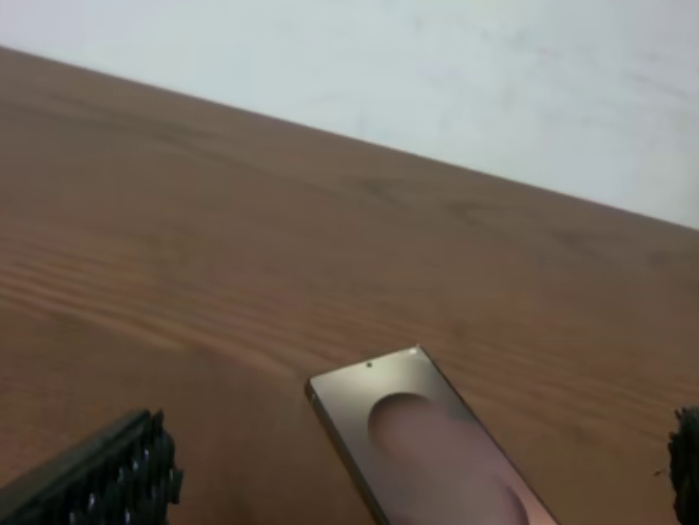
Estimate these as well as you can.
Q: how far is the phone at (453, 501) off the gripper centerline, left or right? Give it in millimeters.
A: Right 16mm
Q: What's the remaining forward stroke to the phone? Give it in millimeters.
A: 113mm
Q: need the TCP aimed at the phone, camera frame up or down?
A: Down
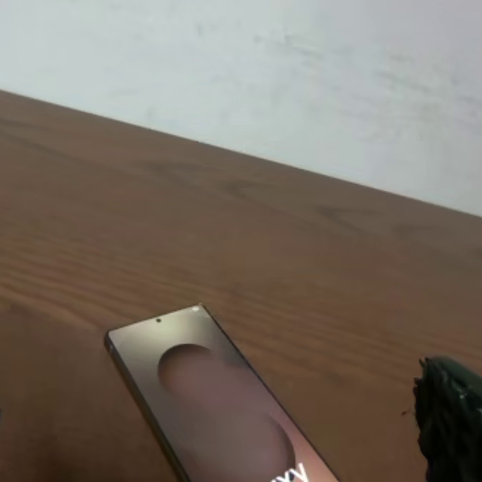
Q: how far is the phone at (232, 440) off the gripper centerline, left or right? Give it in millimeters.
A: Right 18mm
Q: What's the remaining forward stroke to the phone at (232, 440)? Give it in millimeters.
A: 111mm
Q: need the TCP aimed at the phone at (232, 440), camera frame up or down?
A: Down
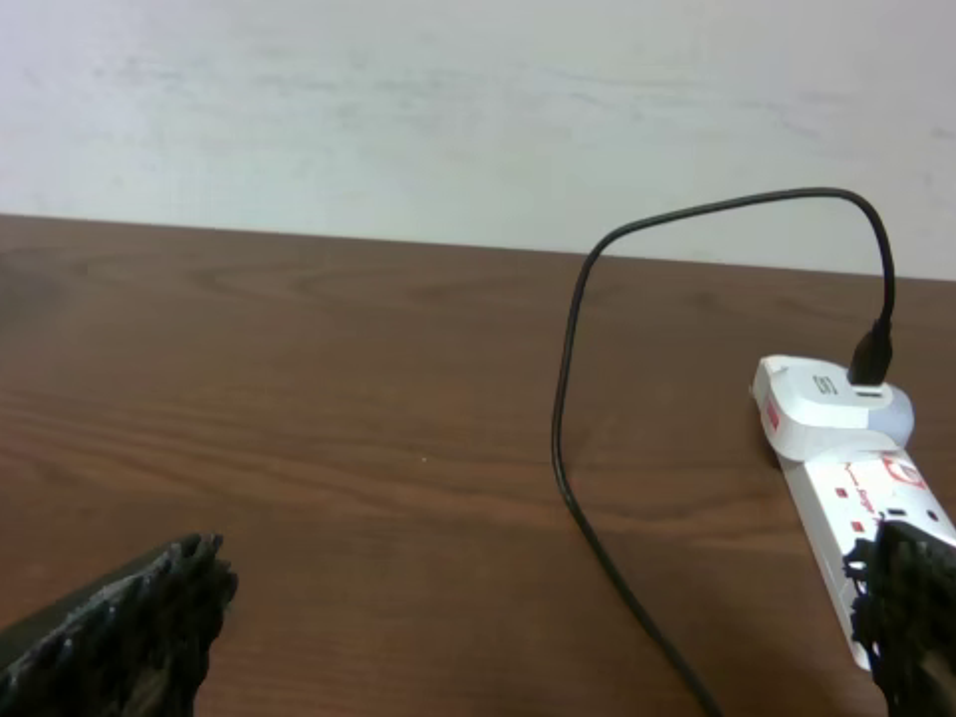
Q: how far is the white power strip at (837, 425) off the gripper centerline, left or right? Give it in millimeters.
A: Right 152mm
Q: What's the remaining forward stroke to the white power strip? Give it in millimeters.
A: 205mm
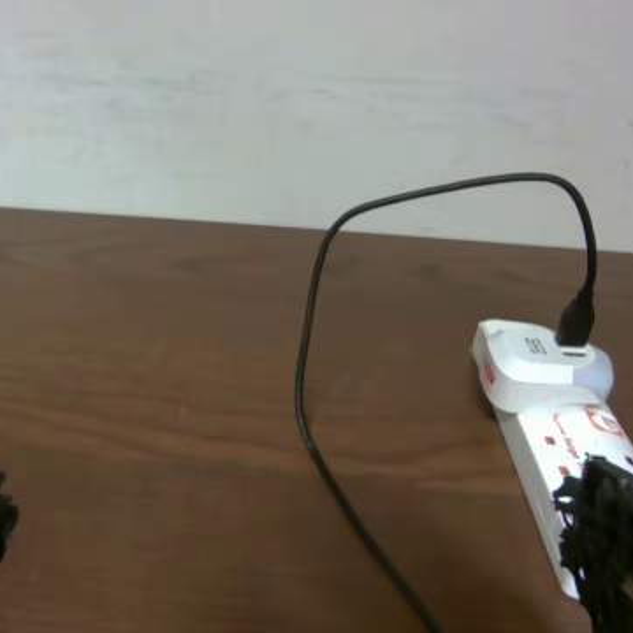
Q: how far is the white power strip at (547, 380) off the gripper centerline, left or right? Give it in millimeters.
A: Right 153mm
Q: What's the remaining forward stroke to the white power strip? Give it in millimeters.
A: 205mm
